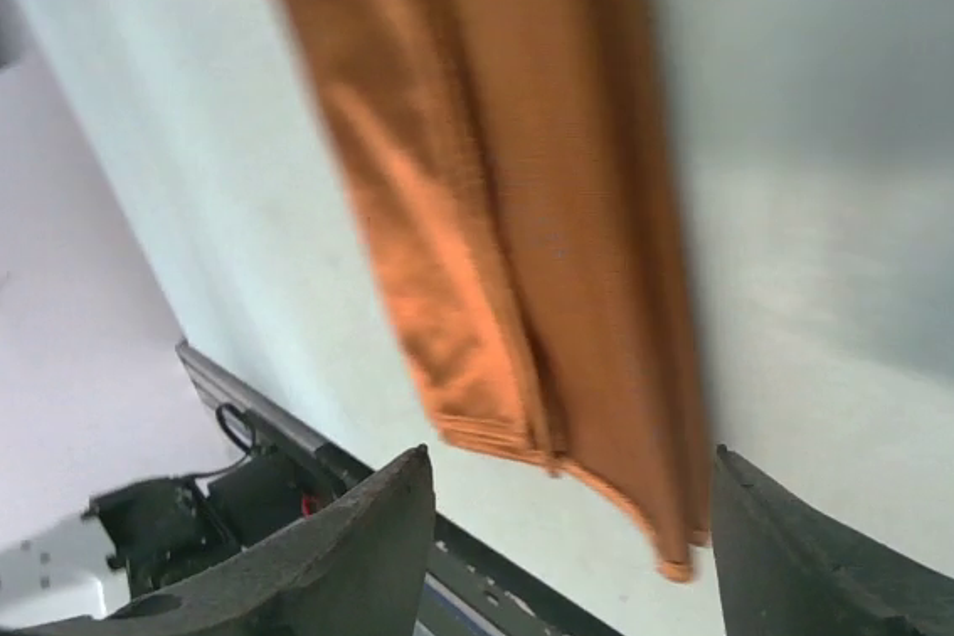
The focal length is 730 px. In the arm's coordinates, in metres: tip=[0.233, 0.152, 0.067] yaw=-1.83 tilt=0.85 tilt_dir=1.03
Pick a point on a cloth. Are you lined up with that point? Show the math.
Cloth: at (485, 71)
Where the gripper would land if lowered vertically: (736, 352)
Gap right in the image ~ -0.083 m
Gap up in the image ~ 0.050 m
Image right, in the arm's axes = (cos(yaw), sin(yaw)) = (cos(-1.83), sin(-1.83)) = (-0.256, -0.967)
Image up, in the arm's axes = (-sin(yaw), cos(yaw)) = (0.967, -0.256)
Move = gap right * image right + gap up * image up = -0.083 * (-0.256, -0.967) + 0.050 * (0.967, -0.256) = (0.070, 0.067) m
New position = tip + move = (0.233, 0.152) + (0.070, 0.067) = (0.303, 0.219) m
Distance to move = sqrt(0.070**2 + 0.067**2) = 0.097 m
Lined up (within 0.02 m)? 0.097 >= 0.02, so no
